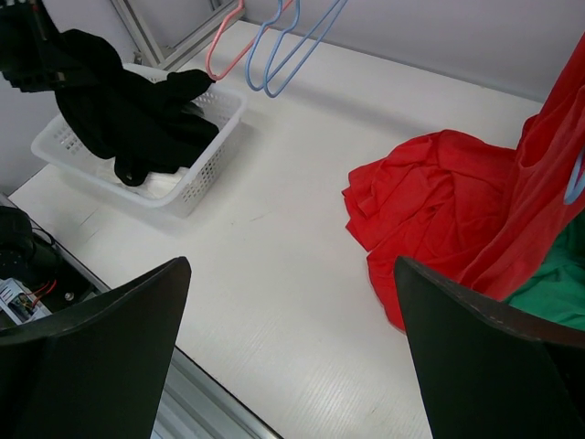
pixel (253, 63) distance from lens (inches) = 33.3
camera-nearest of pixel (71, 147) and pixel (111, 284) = pixel (111, 284)
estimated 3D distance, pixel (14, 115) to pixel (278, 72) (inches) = 21.8
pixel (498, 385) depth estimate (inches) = 3.0
